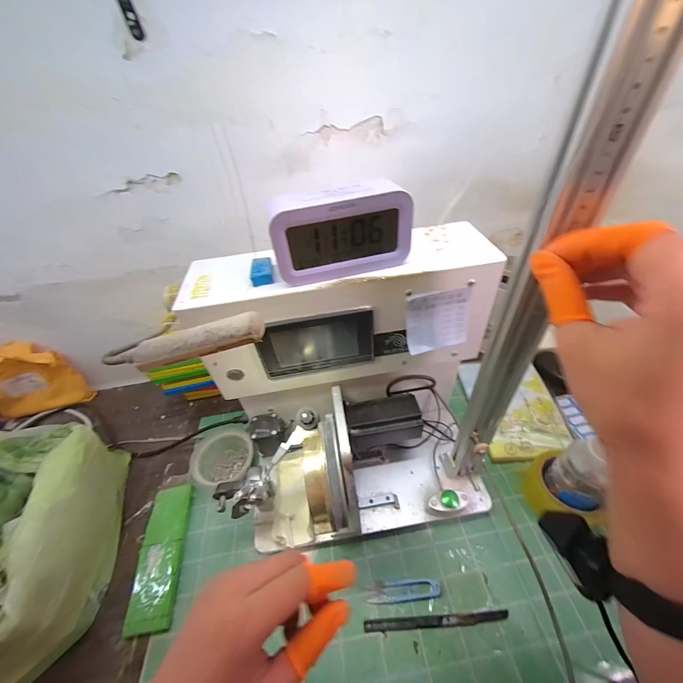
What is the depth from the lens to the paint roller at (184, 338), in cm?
21.9
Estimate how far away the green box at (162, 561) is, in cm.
44.9
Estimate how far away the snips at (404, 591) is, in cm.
39.9
